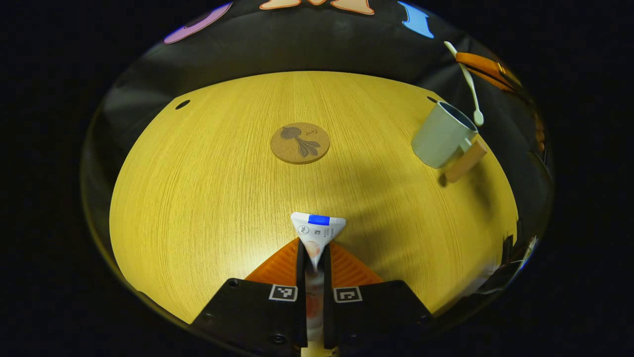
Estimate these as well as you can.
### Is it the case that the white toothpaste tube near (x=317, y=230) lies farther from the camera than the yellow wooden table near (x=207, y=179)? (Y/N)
N

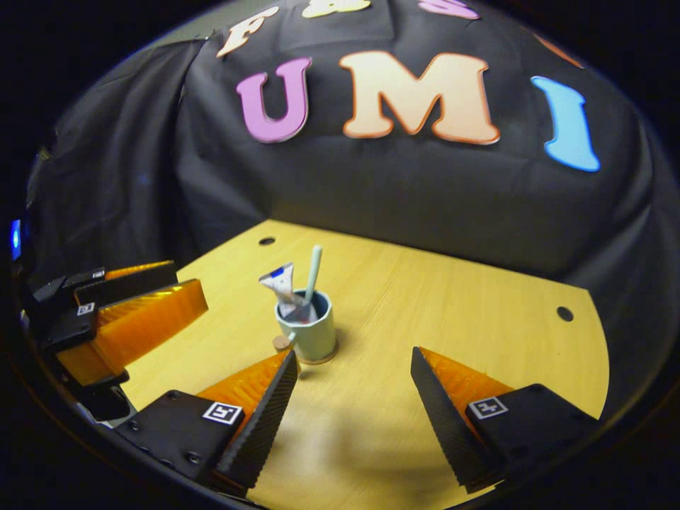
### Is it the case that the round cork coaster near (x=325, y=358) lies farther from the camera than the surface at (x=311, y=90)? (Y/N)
N

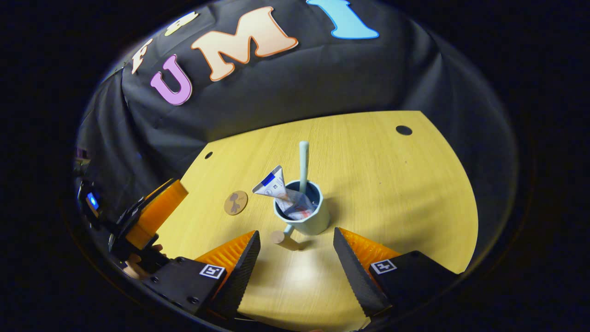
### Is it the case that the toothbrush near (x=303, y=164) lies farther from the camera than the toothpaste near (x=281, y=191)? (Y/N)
Y

